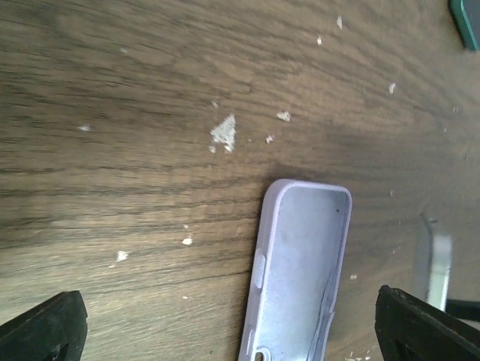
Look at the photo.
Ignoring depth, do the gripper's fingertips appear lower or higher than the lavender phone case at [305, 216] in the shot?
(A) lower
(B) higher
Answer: A
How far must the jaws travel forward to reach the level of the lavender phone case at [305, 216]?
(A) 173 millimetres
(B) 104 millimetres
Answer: B
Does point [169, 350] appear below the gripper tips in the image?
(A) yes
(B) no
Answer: A
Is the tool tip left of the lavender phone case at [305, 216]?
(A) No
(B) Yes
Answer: B
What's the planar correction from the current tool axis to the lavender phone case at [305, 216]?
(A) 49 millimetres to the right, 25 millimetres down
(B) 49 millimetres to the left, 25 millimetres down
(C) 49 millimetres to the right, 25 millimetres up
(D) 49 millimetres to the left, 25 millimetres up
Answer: A
